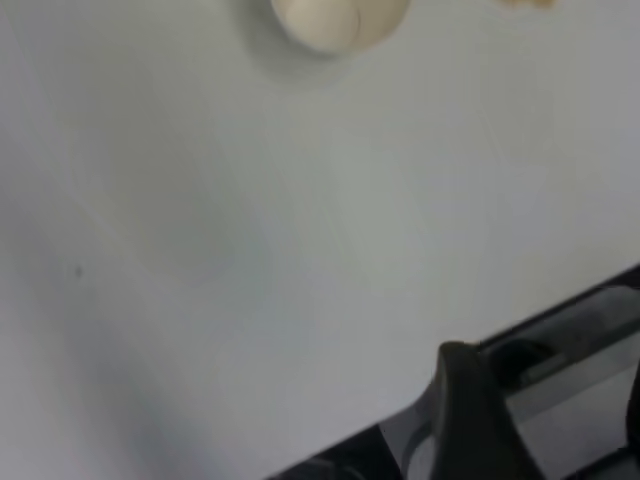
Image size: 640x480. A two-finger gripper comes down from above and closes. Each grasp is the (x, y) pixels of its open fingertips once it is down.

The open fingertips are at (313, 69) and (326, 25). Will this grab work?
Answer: Yes

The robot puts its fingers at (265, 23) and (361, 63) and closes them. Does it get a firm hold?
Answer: Yes

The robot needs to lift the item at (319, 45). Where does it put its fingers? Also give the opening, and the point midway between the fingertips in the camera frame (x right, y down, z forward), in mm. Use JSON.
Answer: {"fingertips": [[306, 65], [320, 24]], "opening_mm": 33, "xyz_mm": [-10, -160, 486]}

